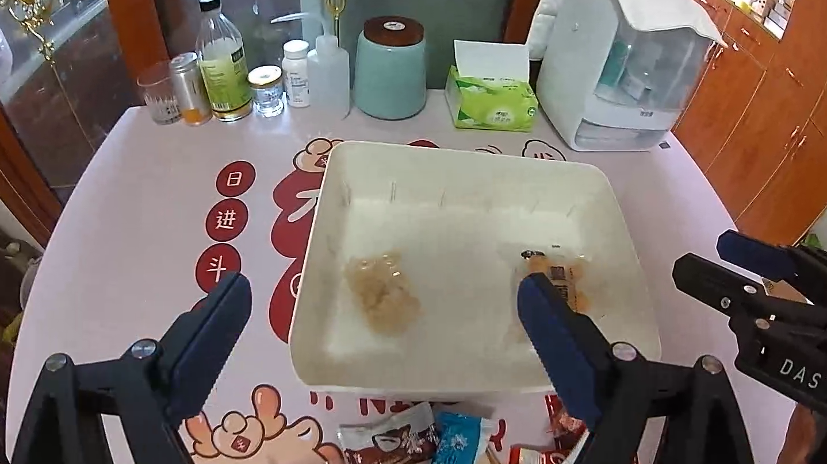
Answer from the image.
Input: I want a half-size crop that includes the white appliance seen at (620, 41). Which half do I discard, right or left?
A) left
B) right
Output: A
Input: A person faces the camera. To push the teal canister seen at (390, 77) toward the white appliance seen at (620, 41), which way should they slide it, their right or left?
A) right
B) left
Output: B
